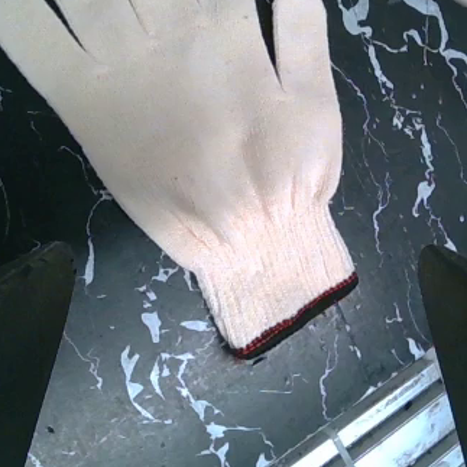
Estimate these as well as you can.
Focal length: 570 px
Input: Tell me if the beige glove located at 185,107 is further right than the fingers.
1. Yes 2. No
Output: 2. No
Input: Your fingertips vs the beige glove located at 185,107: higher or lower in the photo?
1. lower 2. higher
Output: 1. lower
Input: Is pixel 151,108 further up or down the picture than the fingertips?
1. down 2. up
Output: 2. up
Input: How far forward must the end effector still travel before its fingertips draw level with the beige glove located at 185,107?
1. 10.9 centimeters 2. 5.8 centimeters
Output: 1. 10.9 centimeters
